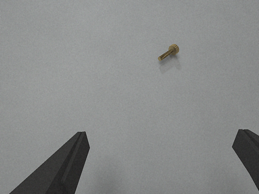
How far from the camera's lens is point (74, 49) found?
0.554 feet

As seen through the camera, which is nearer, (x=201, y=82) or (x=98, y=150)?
(x=98, y=150)

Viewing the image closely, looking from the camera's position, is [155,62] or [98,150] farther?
[155,62]

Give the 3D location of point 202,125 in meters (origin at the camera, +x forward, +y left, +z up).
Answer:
(0.160, -0.074, -0.029)

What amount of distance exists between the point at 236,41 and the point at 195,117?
5.26 inches

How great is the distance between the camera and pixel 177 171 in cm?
14.0

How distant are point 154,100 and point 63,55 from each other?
0.106 m

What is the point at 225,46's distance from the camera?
8.11 inches

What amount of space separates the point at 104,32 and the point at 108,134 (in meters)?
0.118

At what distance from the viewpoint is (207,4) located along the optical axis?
23.1 cm

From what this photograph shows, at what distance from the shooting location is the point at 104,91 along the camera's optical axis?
15.7 cm

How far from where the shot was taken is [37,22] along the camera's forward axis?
17.4 centimetres

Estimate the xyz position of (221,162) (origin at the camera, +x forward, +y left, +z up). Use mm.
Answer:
(149, -87, -62)

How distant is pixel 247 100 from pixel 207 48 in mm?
78

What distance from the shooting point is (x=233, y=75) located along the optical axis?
190 mm

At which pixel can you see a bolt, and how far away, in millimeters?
(171, 51), 179 millimeters

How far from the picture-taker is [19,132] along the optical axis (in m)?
0.132

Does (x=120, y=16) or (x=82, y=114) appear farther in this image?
(x=120, y=16)
